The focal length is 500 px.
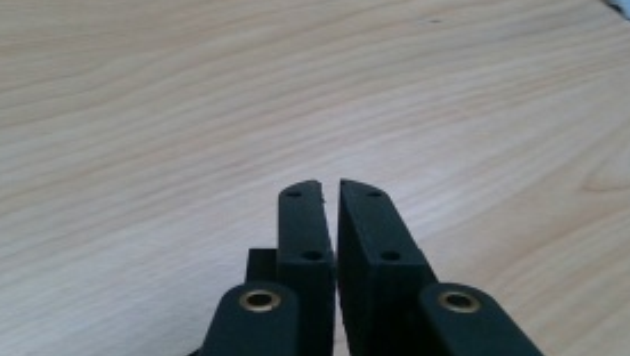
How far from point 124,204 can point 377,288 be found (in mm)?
103

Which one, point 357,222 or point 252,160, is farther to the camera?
point 252,160

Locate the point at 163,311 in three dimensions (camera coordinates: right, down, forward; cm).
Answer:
(-4.2, 3.7, 13.4)

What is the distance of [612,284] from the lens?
0.168 metres

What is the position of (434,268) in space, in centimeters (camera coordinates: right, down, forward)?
(3.8, 2.9, 15.9)

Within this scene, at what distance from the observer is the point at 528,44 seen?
25.2 cm

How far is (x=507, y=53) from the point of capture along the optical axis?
244mm

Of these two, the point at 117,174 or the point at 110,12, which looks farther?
the point at 110,12

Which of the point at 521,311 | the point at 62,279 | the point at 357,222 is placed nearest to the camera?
the point at 357,222

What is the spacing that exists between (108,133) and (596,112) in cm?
20.4

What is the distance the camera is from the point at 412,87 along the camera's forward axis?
215 mm

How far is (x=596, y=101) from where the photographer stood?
232mm

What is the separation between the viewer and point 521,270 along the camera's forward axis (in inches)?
6.49

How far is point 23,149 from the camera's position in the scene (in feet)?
0.521

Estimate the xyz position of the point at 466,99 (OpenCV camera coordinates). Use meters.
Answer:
(0.064, -0.033, 0.217)

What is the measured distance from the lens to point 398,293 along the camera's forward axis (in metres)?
0.077

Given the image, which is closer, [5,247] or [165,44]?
[5,247]

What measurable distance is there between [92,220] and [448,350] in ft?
0.397

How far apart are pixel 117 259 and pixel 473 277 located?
0.110 meters

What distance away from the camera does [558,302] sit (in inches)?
6.28

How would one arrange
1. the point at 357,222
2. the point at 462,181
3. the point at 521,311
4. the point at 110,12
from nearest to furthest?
the point at 357,222, the point at 521,311, the point at 462,181, the point at 110,12

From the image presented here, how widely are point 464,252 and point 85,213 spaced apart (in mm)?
122

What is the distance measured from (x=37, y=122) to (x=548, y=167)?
0.190 metres
